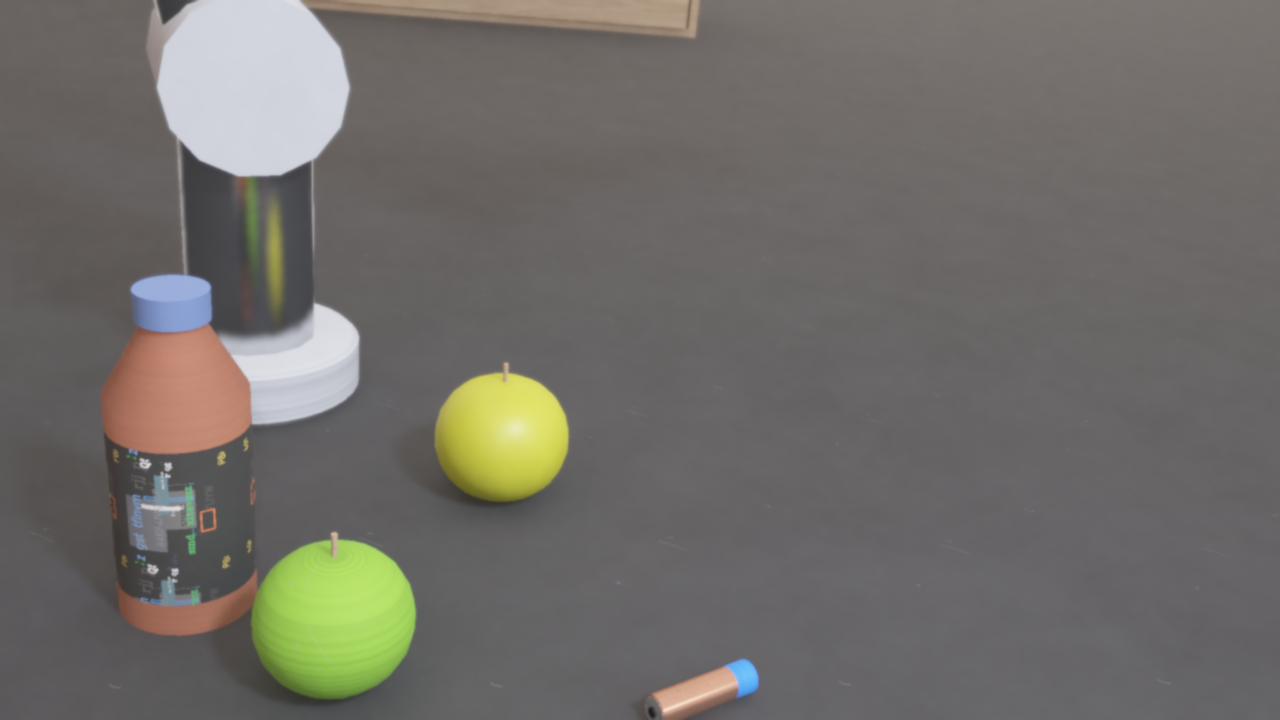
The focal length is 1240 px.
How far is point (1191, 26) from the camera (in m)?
3.099
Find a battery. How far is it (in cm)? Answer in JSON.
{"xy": [702, 692], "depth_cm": 51.1}
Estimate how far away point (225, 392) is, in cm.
50.6
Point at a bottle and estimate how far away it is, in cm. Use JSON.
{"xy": [180, 466], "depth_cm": 50.1}
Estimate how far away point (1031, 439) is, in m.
0.794
